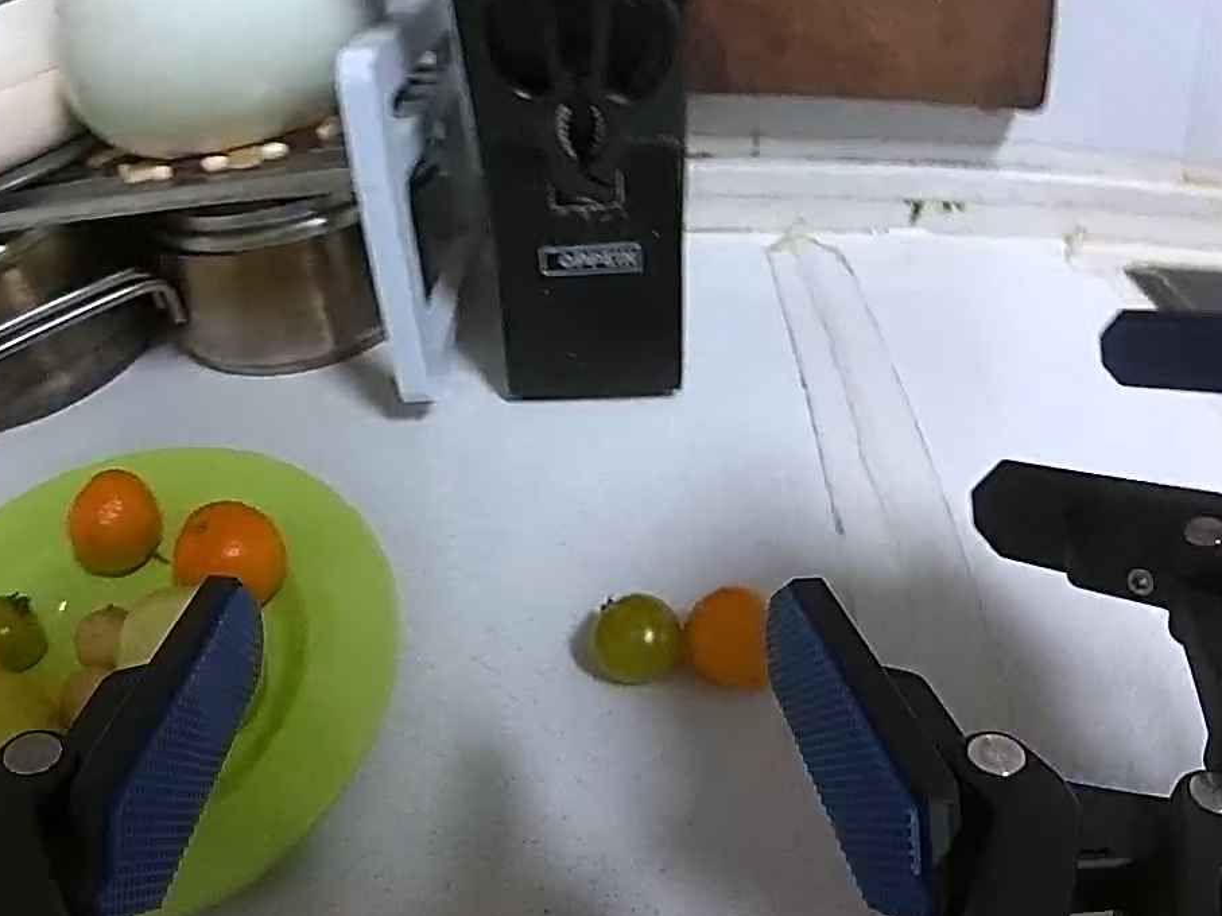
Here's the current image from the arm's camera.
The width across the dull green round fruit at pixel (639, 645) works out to 28 millimetres.
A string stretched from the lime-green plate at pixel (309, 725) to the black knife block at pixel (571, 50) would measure 241 millimetres.
